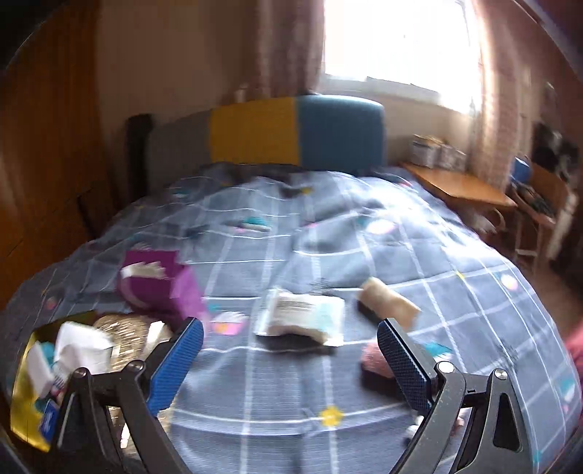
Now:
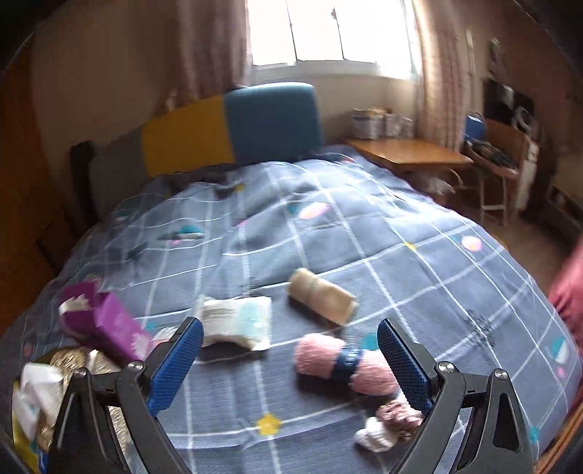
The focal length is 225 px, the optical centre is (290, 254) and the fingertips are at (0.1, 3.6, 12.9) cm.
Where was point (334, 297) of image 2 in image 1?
[403, 308]
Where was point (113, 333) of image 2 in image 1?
[184, 307]
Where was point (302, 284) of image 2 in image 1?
[374, 293]
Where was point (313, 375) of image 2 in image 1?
[380, 374]
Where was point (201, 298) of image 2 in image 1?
[275, 289]
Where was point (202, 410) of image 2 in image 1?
[264, 397]
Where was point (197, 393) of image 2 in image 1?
[260, 380]
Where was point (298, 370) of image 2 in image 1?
[367, 368]
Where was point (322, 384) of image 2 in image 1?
[384, 383]
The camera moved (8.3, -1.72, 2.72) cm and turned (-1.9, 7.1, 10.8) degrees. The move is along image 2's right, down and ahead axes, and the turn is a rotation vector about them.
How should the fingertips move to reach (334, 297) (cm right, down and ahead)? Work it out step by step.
In image 1: (403, 308)
Lens distortion: too large to triangulate
Depth by eye ≈ 30.0 cm
Right of the camera ≈ 6.1 cm
Down from the camera ≈ 5.9 cm
Offset = (right, down, depth) − fingertips = (6.1, 5.9, 30.0) − (0.1, 3.6, 12.9) = (6.0, 2.3, 17.1) cm
Between the fingers? no
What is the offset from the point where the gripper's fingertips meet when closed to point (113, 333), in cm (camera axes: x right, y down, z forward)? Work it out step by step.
In image 1: (184, 307)
Lens distortion: too large to triangulate
Depth by eye ≈ 20.9 cm
Right of the camera ≈ -22.9 cm
Down from the camera ≈ 10.2 cm
Offset = (right, down, depth) − fingertips = (-22.9, 10.2, 20.9) − (0.1, 3.6, 12.9) = (-23.0, 6.6, 8.0) cm
Between the fingers? no
